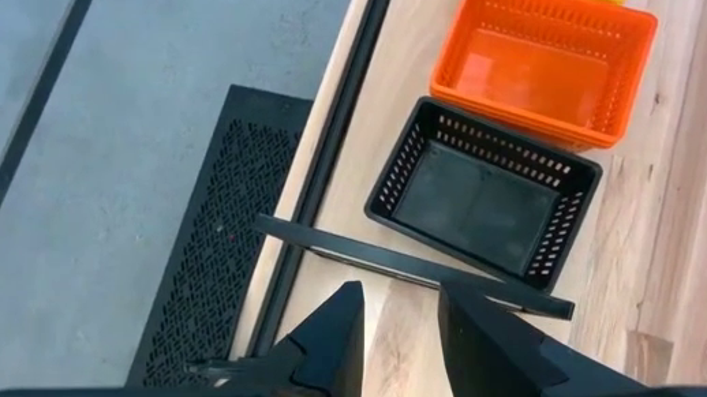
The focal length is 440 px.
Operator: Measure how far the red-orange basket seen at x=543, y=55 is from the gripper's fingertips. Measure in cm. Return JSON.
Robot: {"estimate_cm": 39.1}
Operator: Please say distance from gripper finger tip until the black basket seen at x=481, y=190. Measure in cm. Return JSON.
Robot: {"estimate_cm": 31.9}
